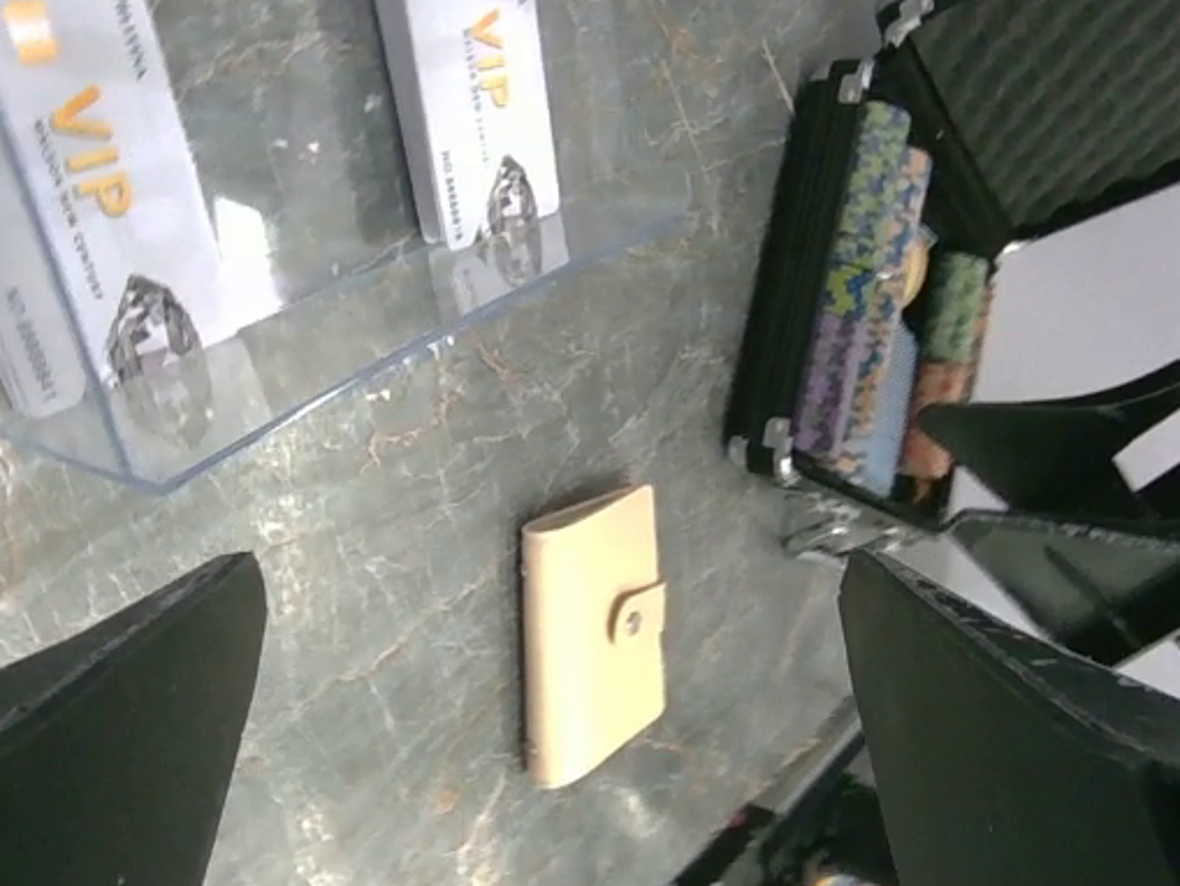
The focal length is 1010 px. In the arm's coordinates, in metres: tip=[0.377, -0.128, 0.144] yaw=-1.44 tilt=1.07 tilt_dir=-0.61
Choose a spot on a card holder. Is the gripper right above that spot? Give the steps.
Card holder: pixel (592, 618)
Going straight down, the gripper lands at: (97, 465)
Gap right in the image ≈ 0.182 m
Gap up in the image ≈ -0.086 m
Image right, in the arm's axes = (cos(yaw), sin(yaw)) = (cos(-1.44), sin(-1.44)) = (0.130, -0.991)
Image up, in the arm's axes = (-sin(yaw), cos(yaw)) = (0.991, 0.130)
Move = gap right * image right + gap up * image up = 0.182 * (0.130, -0.991) + (-0.086) * (0.991, 0.130) = (-0.062, -0.192) m
New position = tip + move = (0.377, -0.128) + (-0.062, -0.192) = (0.315, -0.320) m
Length of the move = sqrt((-0.062)^2 + (-0.192)^2) = 0.202 m
Lined up (within 0.02 m)? 0.202 >= 0.02, so no
